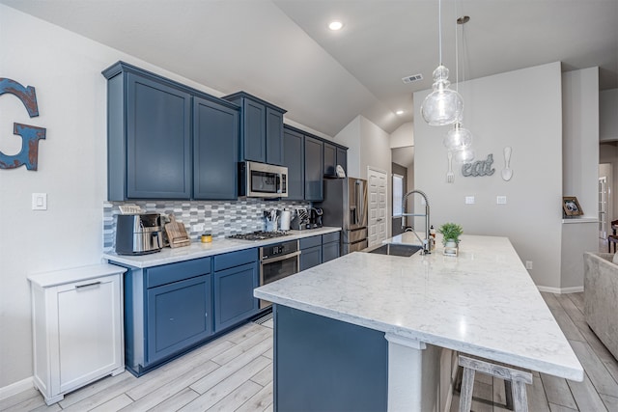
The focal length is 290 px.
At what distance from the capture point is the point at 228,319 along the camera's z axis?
2666 mm

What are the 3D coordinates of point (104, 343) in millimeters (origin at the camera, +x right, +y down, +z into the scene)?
(-1461, 988, 2041)

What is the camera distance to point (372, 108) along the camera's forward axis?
17.6 feet

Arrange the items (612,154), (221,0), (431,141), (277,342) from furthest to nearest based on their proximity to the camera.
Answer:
(612,154) > (431,141) > (221,0) > (277,342)

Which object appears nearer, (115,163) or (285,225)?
(115,163)

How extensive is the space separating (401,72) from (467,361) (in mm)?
3938

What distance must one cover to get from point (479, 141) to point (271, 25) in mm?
3409

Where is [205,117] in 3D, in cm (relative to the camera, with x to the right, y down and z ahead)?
(-102, -87, 279)

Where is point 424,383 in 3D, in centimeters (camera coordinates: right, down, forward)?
(42, 65, 105)

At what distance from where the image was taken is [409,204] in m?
8.96

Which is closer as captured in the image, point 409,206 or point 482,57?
point 482,57

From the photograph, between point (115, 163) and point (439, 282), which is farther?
point (115, 163)

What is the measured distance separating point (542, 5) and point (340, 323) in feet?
11.9

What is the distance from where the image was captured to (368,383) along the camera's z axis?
3.56ft

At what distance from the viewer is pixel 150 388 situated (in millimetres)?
1948

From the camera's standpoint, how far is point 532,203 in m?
4.02

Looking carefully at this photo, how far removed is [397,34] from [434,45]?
0.57 meters

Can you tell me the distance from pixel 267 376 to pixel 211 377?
0.40 meters

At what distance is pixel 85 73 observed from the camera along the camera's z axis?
2248 mm

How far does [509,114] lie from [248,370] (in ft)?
15.4

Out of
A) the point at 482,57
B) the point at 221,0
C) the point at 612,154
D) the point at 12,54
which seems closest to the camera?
the point at 12,54

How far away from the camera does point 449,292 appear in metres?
1.28

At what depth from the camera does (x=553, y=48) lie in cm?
355
